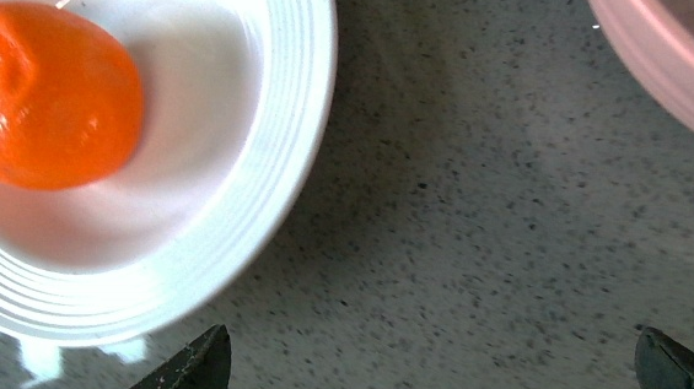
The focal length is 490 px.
Suppose the image is cut in two down the middle and only the left piece is saved. Is the part of the plate located at (222, 16) in the saved piece?
yes
A vertical line starts at the photo's centre and slides sideways. To reach a side edge without ever crossing the plate located at (222, 16), which way should it slide, left or right?
right
